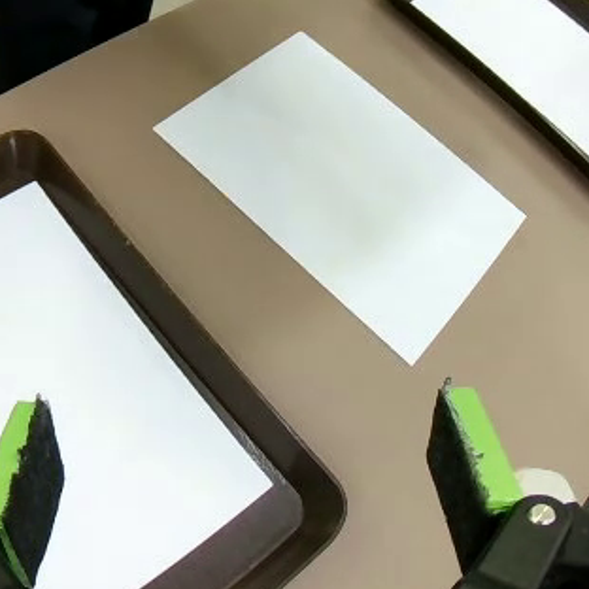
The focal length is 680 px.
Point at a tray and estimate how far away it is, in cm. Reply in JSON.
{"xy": [242, 565], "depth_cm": 40.8}
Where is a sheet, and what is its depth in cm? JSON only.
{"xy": [327, 165], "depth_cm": 60.3}
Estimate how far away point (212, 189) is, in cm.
56.7
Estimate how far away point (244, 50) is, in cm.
66.1
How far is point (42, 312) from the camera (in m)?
0.478
